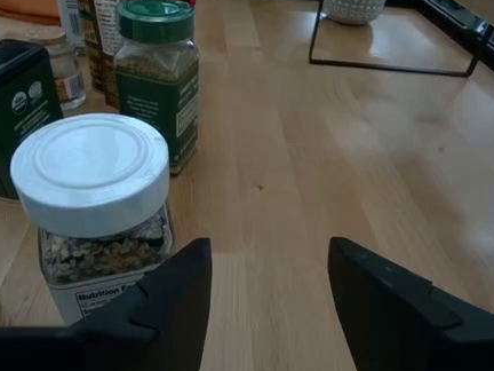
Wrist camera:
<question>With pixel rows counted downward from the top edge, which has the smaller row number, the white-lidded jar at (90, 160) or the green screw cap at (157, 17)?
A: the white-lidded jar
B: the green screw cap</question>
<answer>B</answer>
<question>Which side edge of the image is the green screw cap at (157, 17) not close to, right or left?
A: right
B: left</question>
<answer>A</answer>
